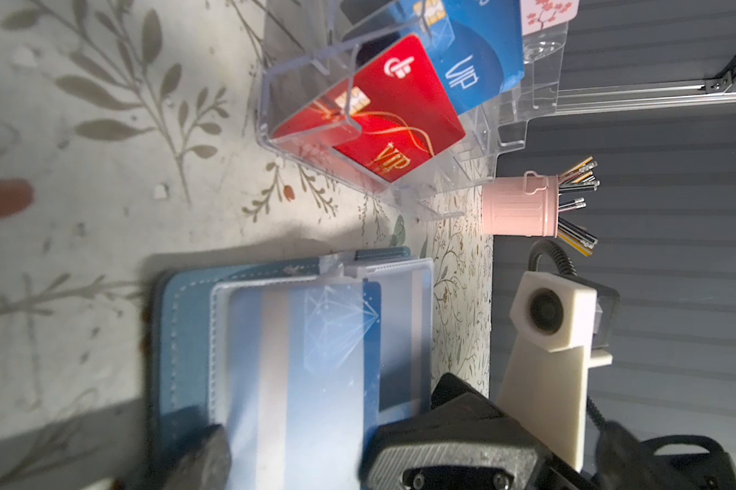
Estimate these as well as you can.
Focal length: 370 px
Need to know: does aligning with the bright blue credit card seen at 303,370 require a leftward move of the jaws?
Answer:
Yep
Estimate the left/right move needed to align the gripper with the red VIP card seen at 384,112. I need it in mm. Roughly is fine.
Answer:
8 to the left
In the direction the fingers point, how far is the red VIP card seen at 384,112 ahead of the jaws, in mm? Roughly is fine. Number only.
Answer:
77
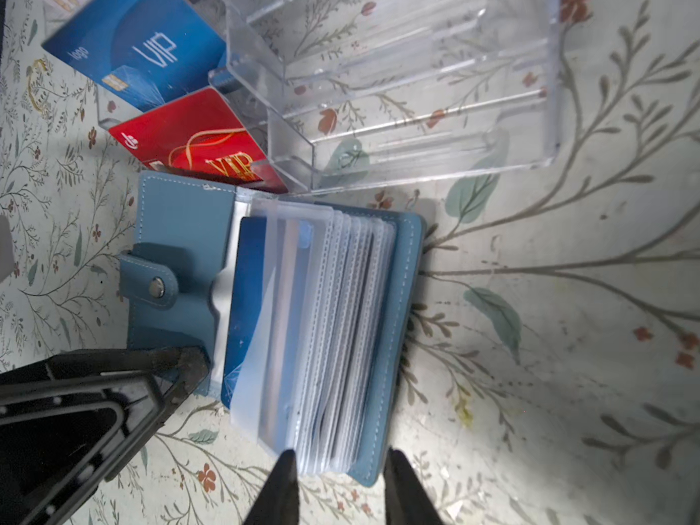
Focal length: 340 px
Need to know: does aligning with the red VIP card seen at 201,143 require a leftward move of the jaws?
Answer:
Yep
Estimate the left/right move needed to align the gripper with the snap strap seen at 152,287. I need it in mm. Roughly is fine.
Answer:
95 to the left
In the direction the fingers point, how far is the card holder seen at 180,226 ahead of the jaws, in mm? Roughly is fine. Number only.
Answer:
104
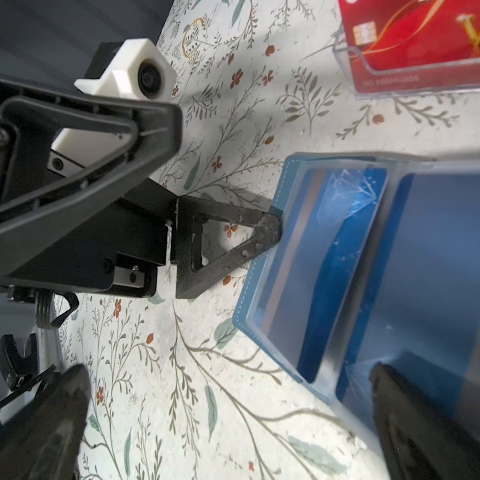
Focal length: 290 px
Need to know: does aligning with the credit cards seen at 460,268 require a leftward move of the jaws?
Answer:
Nope
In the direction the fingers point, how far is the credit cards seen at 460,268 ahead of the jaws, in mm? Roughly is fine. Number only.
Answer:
8
